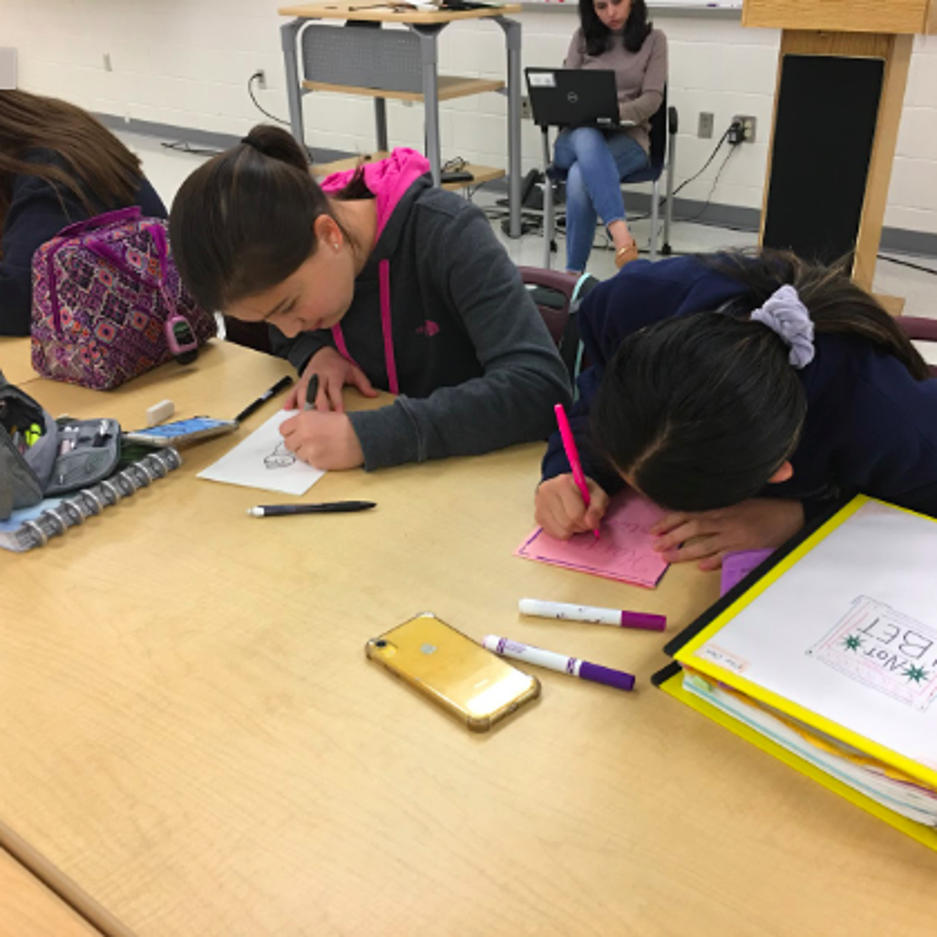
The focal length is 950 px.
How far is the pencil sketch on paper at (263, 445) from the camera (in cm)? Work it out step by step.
Edge pixels: (207, 480), (295, 411)
True size parallel to the image plane ≈ 14.3 cm
Apparent size = √((295 − 207)² + (480 − 411)²) = 112 px
Distance = focal length × true size / apparent size = 950 × 14.3 / 112 = 121.3 cm
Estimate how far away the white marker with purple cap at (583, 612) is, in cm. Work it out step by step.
Edge pixels: (518, 606), (666, 623)
True size parallel to the image plane ≈ 14.2 cm
Apparent size = √((666 − 518)² + (623 − 606)²) = 149 px
Distance = focal length × true size / apparent size = 950 × 14.2 / 149 = 90.5 cm
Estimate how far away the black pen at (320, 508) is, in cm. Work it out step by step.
Edge pixels: (248, 512), (376, 505)
True size parallel to the image plane ≈ 14.9 cm
Apparent size = √((376 − 248)² + (512 − 505)²) = 128 px
Distance = focal length × true size / apparent size = 950 × 14.9 / 128 = 110.6 cm
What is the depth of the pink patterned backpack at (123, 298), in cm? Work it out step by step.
Edge pixels: (31, 324), (216, 324)
True size parallel to the image plane ≈ 28.1 cm
Apparent size = 216 − 31 = 185 px
Distance = focal length × true size / apparent size = 950 × 28.1 / 185 = 144.3 cm
